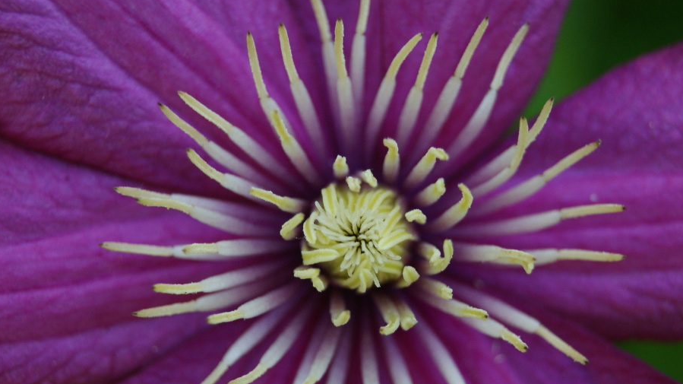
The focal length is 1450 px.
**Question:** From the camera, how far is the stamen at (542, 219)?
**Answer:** about 9.9 centimetres

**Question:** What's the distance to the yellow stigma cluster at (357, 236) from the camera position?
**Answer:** about 9.9 centimetres

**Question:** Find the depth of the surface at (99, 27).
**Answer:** about 9.8 centimetres

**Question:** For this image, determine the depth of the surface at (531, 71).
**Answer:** about 10.3 centimetres

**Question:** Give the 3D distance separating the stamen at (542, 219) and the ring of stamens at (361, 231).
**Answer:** about 1.2 centimetres

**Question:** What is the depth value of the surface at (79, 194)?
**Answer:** about 10.0 centimetres

